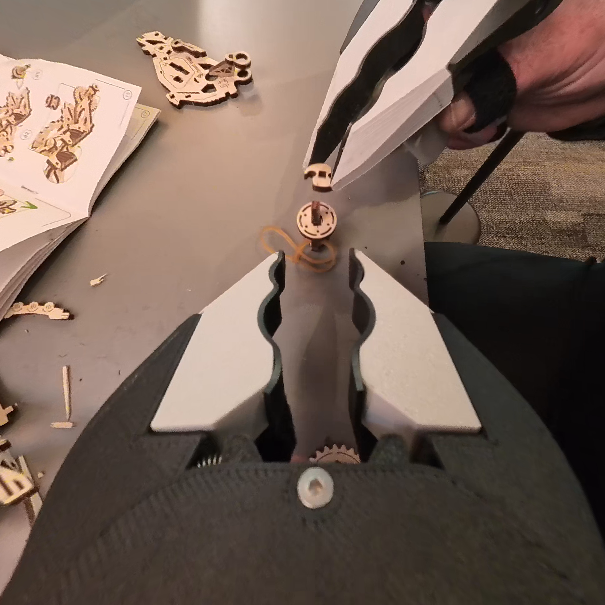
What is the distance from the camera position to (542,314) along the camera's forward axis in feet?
0.65

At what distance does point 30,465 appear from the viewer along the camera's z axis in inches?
6.12

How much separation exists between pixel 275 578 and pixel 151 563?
0.02 m

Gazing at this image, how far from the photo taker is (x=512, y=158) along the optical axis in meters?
0.96

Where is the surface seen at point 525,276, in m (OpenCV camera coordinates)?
(0.172, -0.021, 0.215)

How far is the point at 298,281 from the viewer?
17.1 cm

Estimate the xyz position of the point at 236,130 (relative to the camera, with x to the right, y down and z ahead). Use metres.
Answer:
(-0.045, -0.122, 0.200)

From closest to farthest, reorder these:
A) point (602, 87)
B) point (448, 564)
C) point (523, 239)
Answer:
point (448, 564), point (602, 87), point (523, 239)

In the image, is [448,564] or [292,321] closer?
[448,564]

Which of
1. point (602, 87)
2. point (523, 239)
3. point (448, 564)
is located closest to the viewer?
point (448, 564)

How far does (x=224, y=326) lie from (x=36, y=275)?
16.1 cm

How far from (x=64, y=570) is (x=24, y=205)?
0.21 m

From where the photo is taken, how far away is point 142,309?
0.17 m

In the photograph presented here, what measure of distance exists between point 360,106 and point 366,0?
0.199 feet

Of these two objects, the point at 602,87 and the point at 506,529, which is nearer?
the point at 506,529

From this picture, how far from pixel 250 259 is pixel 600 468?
0.698ft

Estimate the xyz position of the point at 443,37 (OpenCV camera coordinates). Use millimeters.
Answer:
(59, -110, 111)

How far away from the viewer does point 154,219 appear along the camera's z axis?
7.33 inches

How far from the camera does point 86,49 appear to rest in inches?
8.86

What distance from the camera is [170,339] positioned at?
0.09m

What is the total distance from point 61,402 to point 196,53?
0.24 m

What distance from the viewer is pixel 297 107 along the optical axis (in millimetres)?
203

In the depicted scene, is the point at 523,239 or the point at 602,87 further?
the point at 523,239
